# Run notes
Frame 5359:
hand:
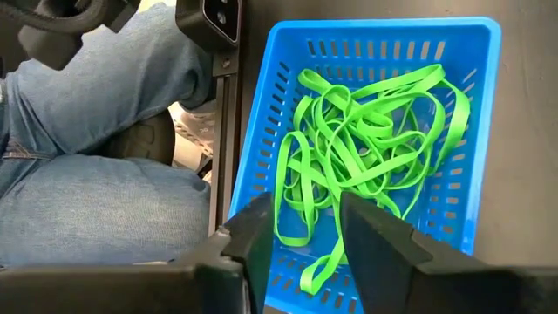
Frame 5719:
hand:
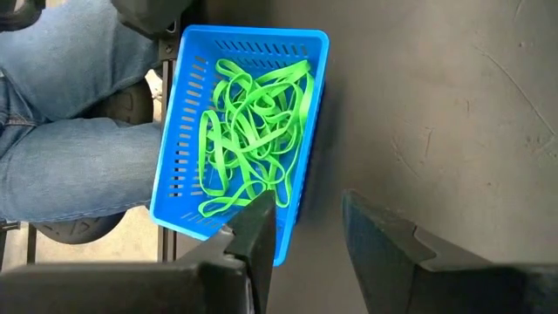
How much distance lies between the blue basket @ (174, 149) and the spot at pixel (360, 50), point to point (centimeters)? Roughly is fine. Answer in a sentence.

As the crow flies, the blue basket @ (174, 149) to the spot at pixel (360, 50) is 17 centimeters.

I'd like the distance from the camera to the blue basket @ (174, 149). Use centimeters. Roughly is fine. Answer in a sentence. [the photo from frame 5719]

The depth of the blue basket @ (174, 149) is 23 centimeters.

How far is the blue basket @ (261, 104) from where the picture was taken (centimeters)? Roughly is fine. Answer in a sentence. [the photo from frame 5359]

From the lens, the blue basket @ (261, 104) is about 16 centimeters away.

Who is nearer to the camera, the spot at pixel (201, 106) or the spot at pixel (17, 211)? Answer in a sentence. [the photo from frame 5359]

Between the spot at pixel (201, 106) and the spot at pixel (17, 211), the one more in the foreground is the spot at pixel (17, 211).

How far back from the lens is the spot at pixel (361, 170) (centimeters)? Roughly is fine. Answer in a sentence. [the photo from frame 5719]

The spot at pixel (361, 170) sits 22 centimeters from the camera.

